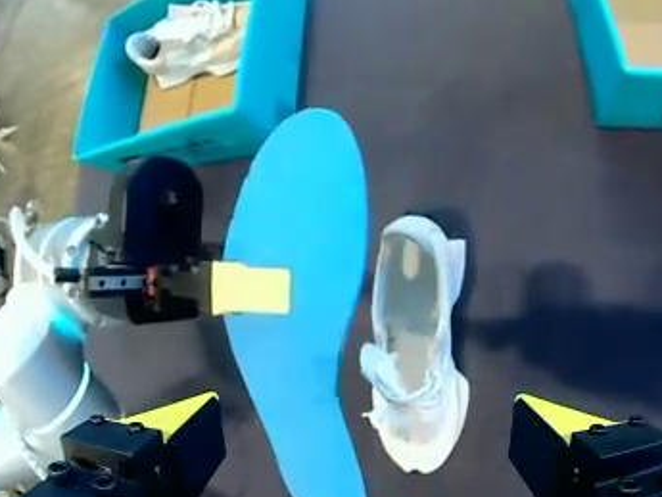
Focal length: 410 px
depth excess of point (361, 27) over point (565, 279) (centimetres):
13.5
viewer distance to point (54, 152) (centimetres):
231.6
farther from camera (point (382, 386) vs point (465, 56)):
point (465, 56)
